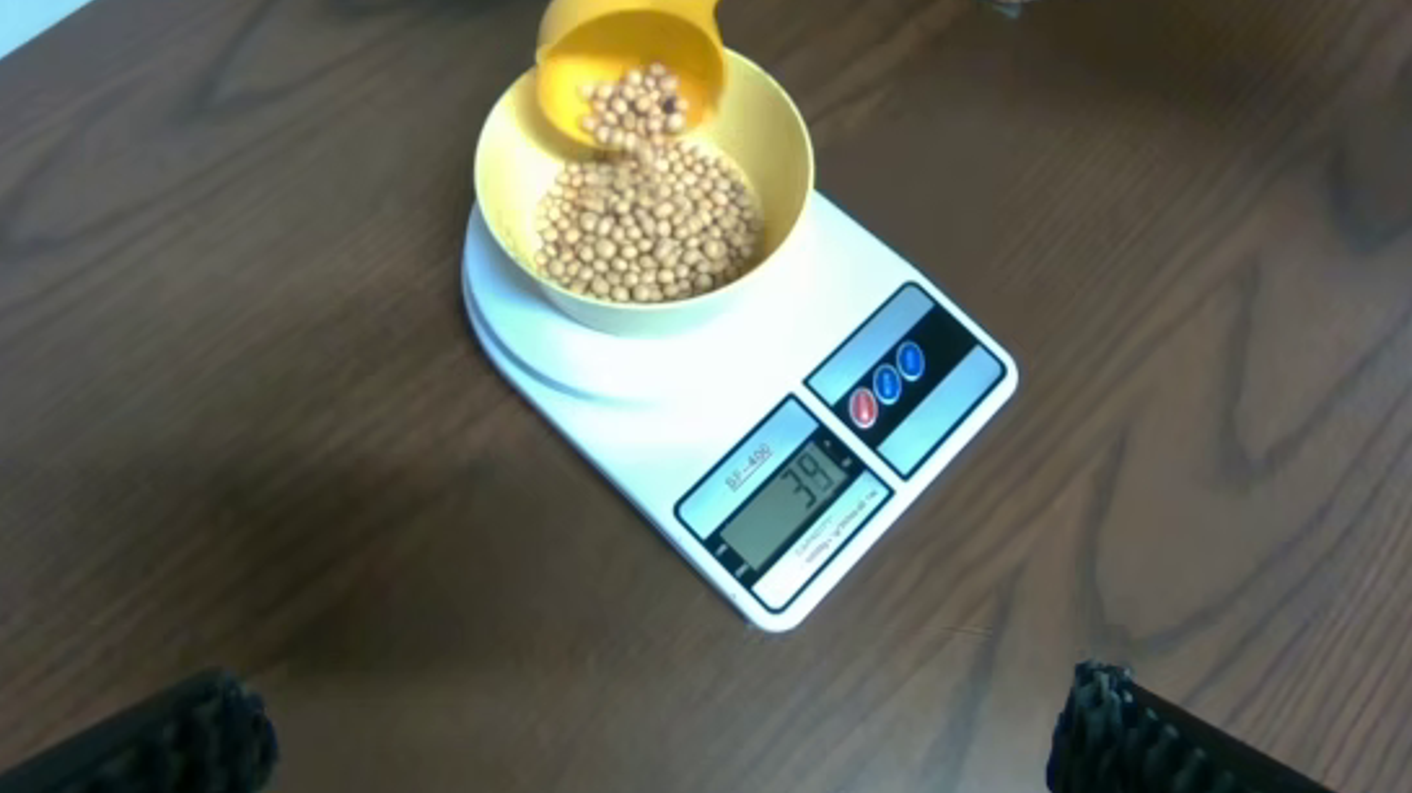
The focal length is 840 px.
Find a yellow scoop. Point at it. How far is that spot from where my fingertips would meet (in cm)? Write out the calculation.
Where the fingertips would meet: pixel (659, 726), depth ≈ 9.5 cm
Yellow scoop: pixel (628, 14), depth ≈ 26.4 cm
Forward = object depth − fingertip depth = 26.4 − 9.5 = 16.9 cm
Right of the fingertips ≈ -1.2 cm
Down from the fingertips ≈ -16.4 cm
Total distance = √(forward² + right² + down²) = √(16.9² + (-1.2)² + (-16.4)²) = 23.6 cm
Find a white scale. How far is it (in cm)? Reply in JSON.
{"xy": [773, 426], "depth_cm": 32.3}
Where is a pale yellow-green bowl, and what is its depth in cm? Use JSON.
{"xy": [755, 130], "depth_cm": 31.9}
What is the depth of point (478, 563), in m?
0.324
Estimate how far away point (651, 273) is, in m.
0.312
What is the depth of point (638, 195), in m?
0.326
